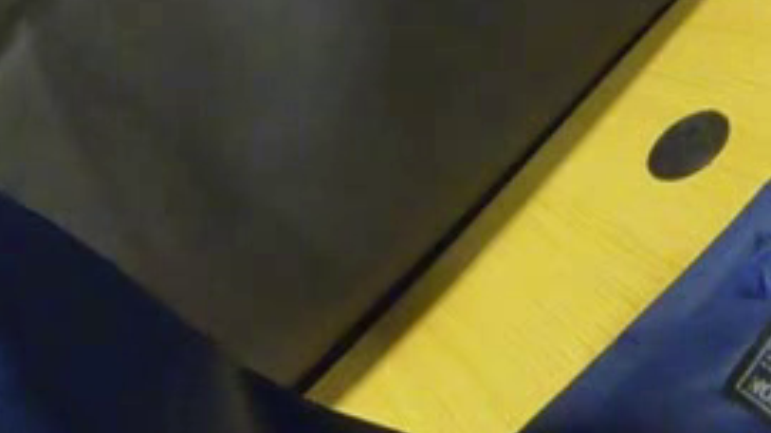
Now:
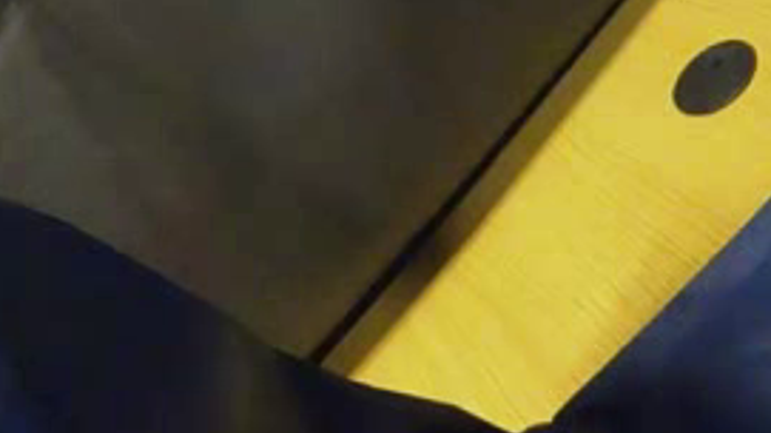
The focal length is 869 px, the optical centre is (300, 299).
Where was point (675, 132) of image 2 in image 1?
[647, 195]
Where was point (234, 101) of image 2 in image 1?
[223, 139]
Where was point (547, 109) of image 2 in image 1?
[519, 171]
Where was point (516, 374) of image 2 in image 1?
[470, 410]
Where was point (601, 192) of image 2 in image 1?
[572, 250]
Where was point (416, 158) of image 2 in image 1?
[390, 209]
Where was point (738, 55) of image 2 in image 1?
[712, 124]
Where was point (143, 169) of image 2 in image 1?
[128, 198]
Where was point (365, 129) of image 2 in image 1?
[344, 177]
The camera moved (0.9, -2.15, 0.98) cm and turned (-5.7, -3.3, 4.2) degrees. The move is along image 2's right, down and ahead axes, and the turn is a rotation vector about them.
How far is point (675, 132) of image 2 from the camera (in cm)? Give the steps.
Match in image 1: (647, 195)
Lens distortion: too large to triangulate
Estimated depth ~ 36.0 cm
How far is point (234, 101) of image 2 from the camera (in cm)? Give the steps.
Match in image 1: (223, 139)
Lens distortion: too large to triangulate
Estimated depth ~ 38.7 cm
